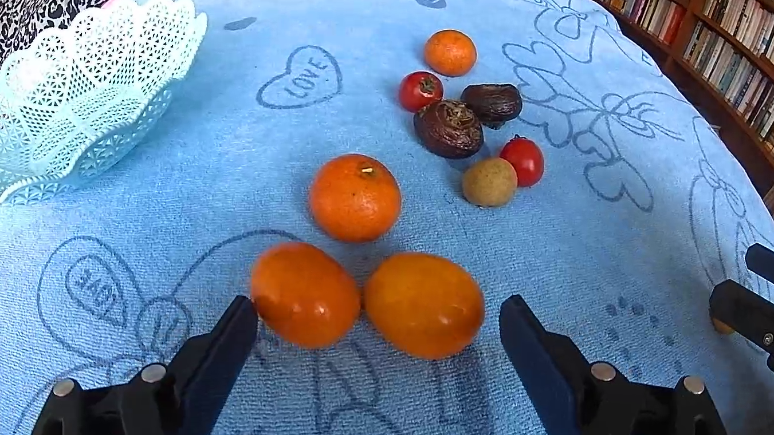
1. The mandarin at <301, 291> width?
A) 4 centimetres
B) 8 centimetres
A
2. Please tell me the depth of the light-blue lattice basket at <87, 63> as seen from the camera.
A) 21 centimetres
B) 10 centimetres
A
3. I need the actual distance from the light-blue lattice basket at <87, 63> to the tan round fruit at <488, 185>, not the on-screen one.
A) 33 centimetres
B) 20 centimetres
A
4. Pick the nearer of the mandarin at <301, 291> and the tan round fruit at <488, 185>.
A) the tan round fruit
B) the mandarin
B
